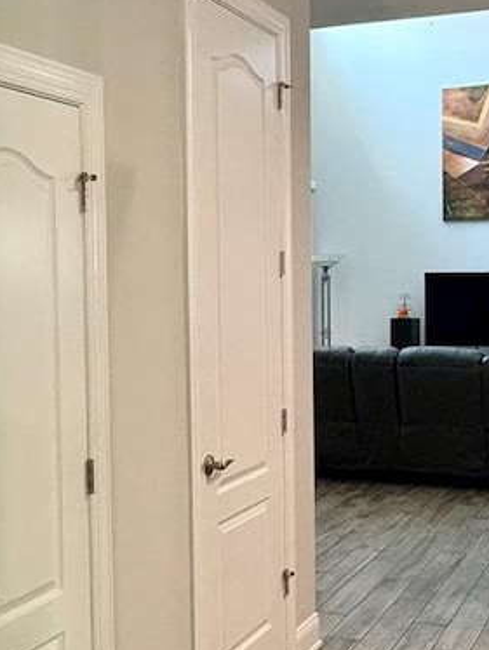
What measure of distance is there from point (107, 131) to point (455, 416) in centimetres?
454

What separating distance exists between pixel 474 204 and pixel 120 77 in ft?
25.9

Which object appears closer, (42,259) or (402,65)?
(42,259)

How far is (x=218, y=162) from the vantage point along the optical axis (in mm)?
3245

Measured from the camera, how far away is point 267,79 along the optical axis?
142 inches

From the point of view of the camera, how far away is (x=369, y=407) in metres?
6.86

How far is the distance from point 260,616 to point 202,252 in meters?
1.38

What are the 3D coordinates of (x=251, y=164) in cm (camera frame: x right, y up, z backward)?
(3, 56, -350)

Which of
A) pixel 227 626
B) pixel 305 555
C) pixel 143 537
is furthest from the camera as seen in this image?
pixel 305 555

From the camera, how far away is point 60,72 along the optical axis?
2.41 metres

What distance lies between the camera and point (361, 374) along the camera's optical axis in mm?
6758

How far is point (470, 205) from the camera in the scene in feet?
33.2

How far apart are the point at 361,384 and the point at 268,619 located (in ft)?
10.7

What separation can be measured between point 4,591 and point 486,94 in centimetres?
882

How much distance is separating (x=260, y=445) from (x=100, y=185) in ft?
4.49

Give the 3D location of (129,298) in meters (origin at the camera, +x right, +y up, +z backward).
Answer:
(-0.31, 0.07, -2.76)

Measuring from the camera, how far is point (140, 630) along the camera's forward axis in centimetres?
282

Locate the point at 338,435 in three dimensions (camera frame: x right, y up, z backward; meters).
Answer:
(0.66, -0.78, -7.03)

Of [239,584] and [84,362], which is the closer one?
[84,362]

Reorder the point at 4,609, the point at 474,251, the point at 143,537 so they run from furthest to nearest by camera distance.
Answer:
the point at 474,251
the point at 143,537
the point at 4,609

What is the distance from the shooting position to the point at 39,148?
7.71 ft

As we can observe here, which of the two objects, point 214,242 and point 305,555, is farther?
point 305,555

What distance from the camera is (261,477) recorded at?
3609 mm
